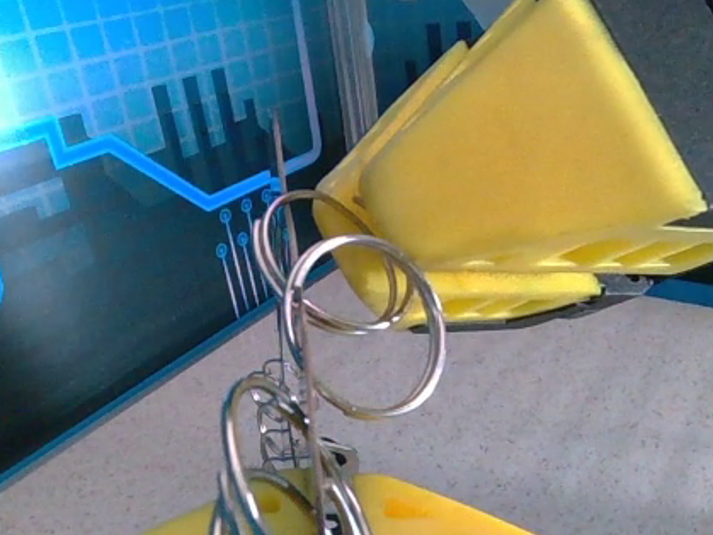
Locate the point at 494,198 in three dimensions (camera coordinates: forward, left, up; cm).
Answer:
(8.3, -1.7, 0.9)

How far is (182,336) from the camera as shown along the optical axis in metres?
0.78

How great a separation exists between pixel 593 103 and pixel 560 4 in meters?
0.01

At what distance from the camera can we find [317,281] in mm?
910

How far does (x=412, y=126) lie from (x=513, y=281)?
37 millimetres

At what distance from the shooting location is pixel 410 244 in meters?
0.09

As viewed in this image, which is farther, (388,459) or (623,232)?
(388,459)

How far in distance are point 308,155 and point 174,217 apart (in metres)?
0.23

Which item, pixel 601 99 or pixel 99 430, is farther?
pixel 99 430

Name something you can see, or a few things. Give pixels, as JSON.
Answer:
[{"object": "keyring", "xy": [325, 454]}]

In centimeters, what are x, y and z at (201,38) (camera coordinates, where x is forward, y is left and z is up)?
(73.8, 17.5, 25.8)

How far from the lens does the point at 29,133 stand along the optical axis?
0.60 m

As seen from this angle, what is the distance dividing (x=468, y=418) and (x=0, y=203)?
1.533ft

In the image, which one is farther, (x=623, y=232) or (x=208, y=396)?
(x=208, y=396)

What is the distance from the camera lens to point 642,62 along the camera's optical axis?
3.26 inches

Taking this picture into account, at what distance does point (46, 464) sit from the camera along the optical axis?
0.61 m

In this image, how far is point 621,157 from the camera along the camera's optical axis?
0.08 meters

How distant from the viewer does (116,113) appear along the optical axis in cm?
66.8
